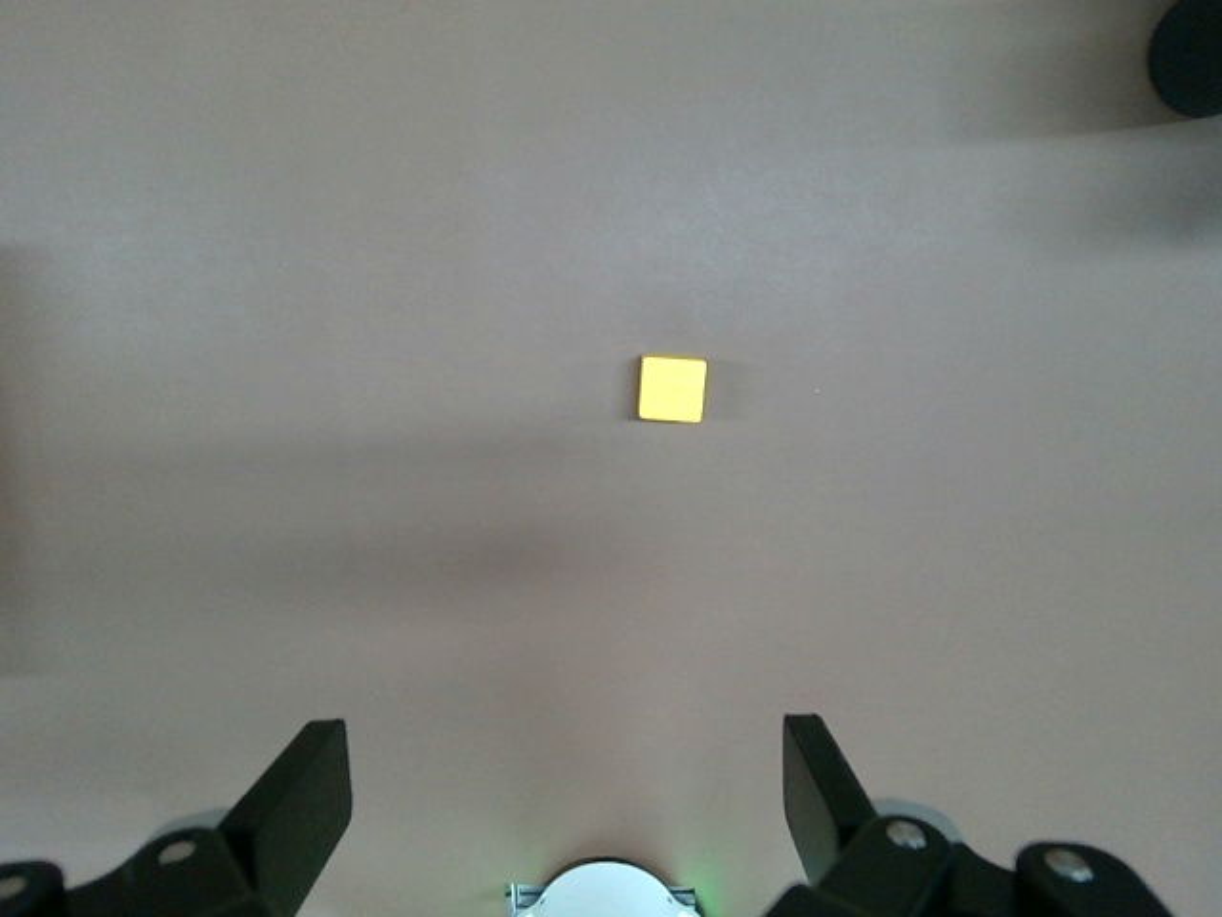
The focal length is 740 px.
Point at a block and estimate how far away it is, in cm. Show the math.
Position in the image: (673, 392)
Endpoints: (637, 386), (704, 391)
Size in the image = sqrt((704 - 637)^2 + (391 - 386)^2) = 67 px
Real size: about 5.3 cm
Depth = focal length * real size / size in the image = 740 * 5.3 / 67 = 58.5 cm
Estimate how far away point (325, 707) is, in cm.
69.7
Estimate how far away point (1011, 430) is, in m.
0.638
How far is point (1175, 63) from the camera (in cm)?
55.8
